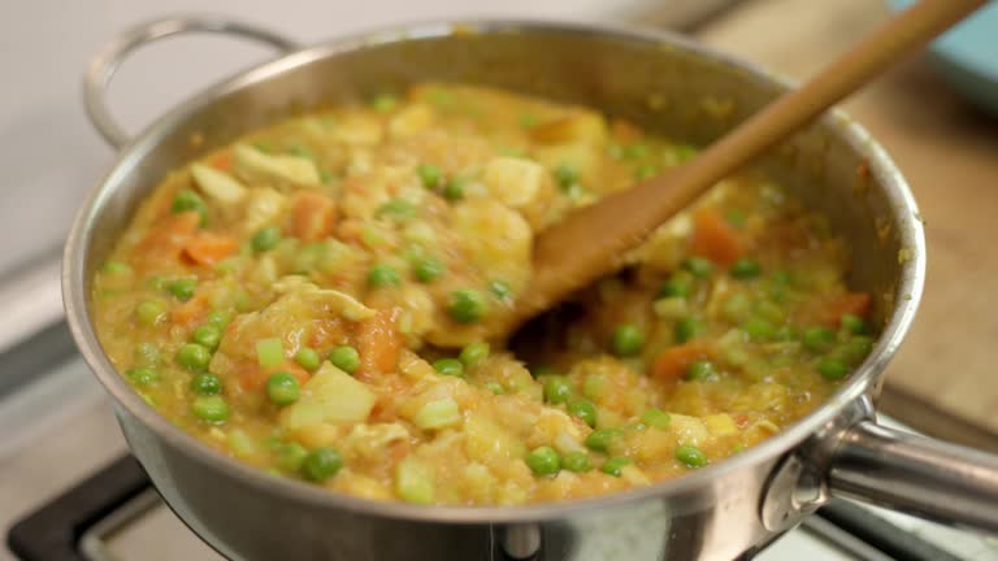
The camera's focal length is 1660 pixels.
<question>What's your best estimate of how long the white chicken chunk at [273, 166] is?
A. 1.4 cm
B. 0.6 cm
C. 0.3 cm
D. 3.0 cm</question>
<answer>D. 3.0 cm</answer>
<question>the potato chunk at [513, 181], width
A. 3.2 cm
B. 1.9 cm</question>
<answer>B. 1.9 cm</answer>
<question>Measure how far the metal pan handle at [143, 38] and the sliced carrot at [378, 344] are from each other.
A. 10.2 cm
B. 7.0 cm
C. 15.0 cm</question>
<answer>C. 15.0 cm</answer>
<question>Estimate depth: the potato chunk at [513, 181].
A. 81.9 cm
B. 38.4 cm
C. 56.1 cm</question>
<answer>C. 56.1 cm</answer>
